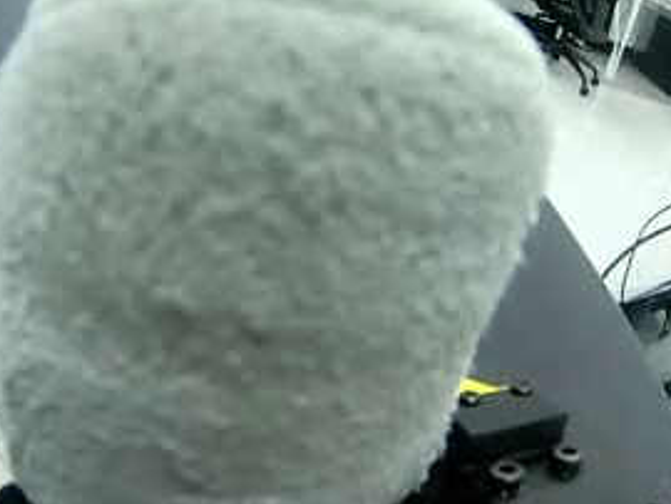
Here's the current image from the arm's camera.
Operator: From the camera, how far is the spot at (557, 301)? Roughly is fine.
Robot: Around 199 mm.
Operator: Which has the larger distance to the camera, the spot at (508, 485) or the spot at (572, 324)?
Robot: The spot at (572, 324).
Operator: Tell me if the spot at (212, 286) is beyond 100 mm from the camera. True or false?
Robot: False.
Operator: What's the camera depth reading for the spot at (416, 103)? Roughly is fine.
Robot: Around 46 mm.
Operator: What's the z-distance of the spot at (26, 90) from the camera? Roughly is fine.
Robot: Around 40 mm.
